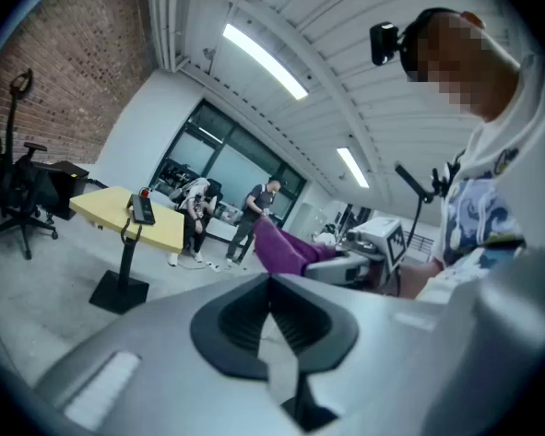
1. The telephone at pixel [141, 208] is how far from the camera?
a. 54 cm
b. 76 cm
a
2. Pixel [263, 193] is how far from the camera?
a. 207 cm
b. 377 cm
a
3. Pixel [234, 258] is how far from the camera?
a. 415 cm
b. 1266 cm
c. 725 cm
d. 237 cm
d
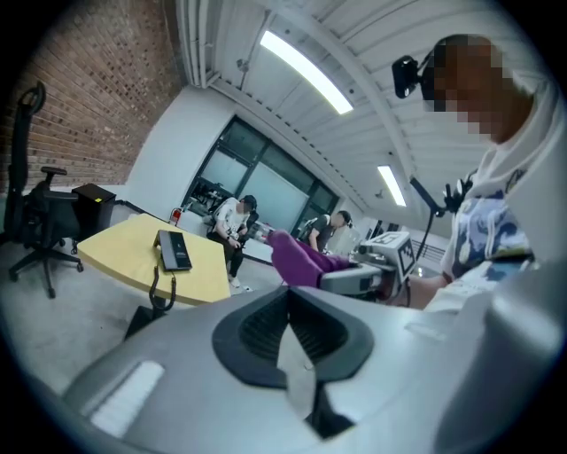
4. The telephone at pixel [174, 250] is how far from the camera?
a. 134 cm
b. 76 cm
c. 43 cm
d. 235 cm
c
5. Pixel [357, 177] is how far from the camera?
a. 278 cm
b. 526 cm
a
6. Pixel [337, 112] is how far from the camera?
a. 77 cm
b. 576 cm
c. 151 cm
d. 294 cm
c
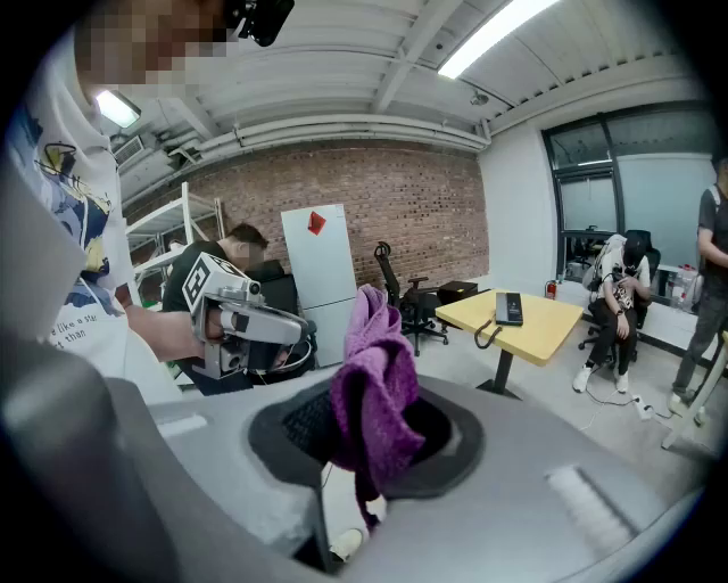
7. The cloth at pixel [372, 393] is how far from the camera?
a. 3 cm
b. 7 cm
b
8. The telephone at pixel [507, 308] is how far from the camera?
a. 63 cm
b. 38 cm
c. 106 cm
a
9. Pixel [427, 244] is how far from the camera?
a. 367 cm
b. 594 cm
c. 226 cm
c
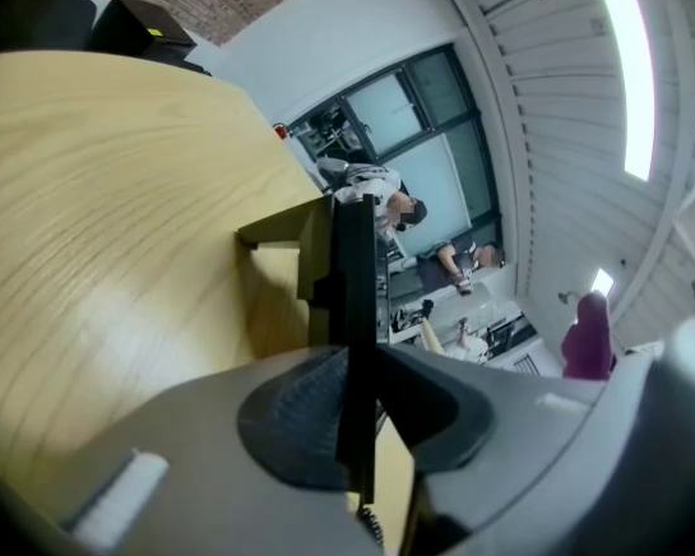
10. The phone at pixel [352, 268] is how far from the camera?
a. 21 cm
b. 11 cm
b
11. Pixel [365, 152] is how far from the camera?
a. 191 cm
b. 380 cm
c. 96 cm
a
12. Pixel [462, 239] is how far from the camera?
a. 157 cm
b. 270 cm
b
